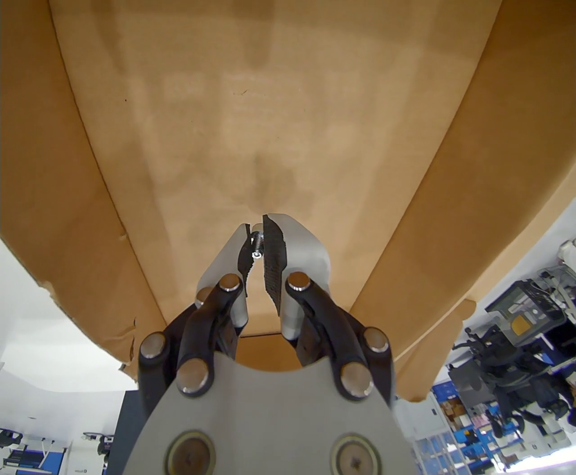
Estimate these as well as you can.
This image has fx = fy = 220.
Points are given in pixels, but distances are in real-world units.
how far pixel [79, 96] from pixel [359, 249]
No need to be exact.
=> 8 inches
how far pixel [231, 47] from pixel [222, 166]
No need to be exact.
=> 2 inches
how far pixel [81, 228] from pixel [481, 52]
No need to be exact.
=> 9 inches
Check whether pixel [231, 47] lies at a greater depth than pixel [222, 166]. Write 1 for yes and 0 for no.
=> 0
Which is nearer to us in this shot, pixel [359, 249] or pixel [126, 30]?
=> pixel [126, 30]
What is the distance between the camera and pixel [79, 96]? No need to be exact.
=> 4 inches
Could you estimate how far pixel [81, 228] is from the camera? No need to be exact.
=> 4 inches
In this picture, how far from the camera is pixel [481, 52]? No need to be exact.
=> 4 inches
